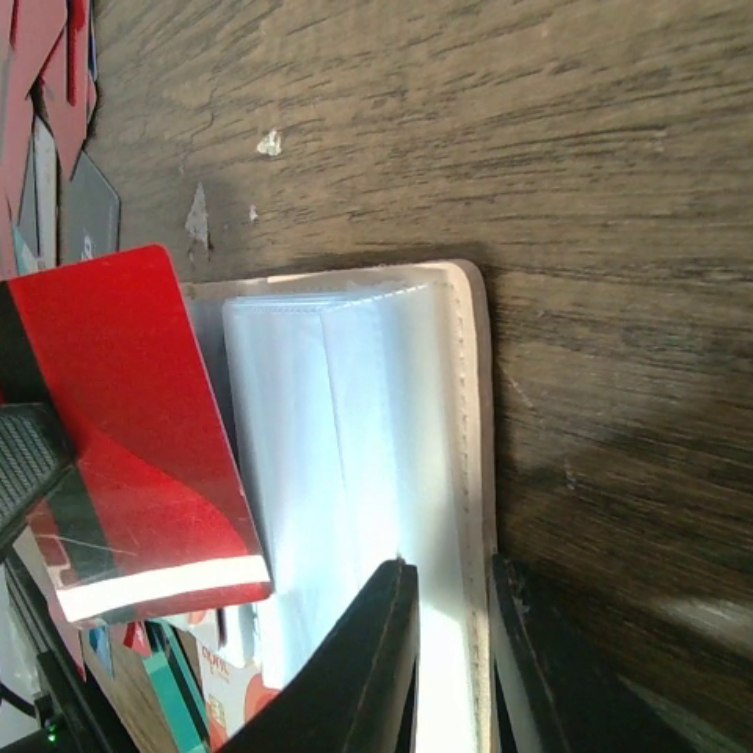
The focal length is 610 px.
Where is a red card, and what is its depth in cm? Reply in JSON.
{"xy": [145, 534], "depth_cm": 14.3}
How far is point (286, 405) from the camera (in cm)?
12.2
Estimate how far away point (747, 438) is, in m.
0.068
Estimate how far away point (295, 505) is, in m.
0.127
